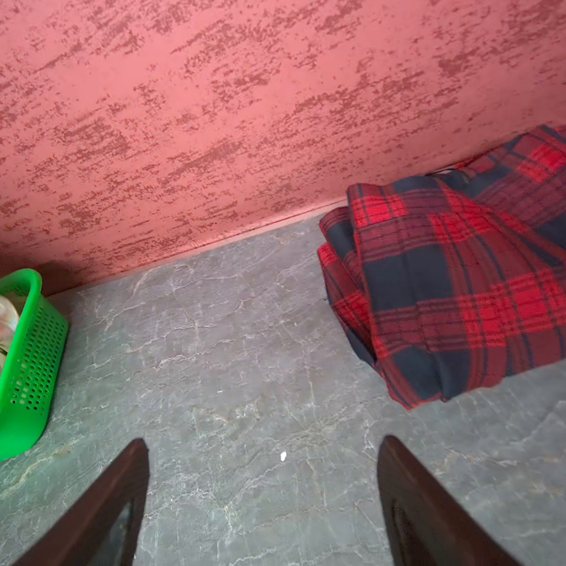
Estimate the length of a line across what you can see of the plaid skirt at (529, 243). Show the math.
Physical size ≈ 19.0 cm
Endpoints: (500, 145), (564, 358)
Size in pixels = √((564 − 500)² + (358 − 145)²) = 222 px
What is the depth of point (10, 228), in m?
0.496
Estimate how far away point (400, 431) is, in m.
0.278
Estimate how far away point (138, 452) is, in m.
0.089
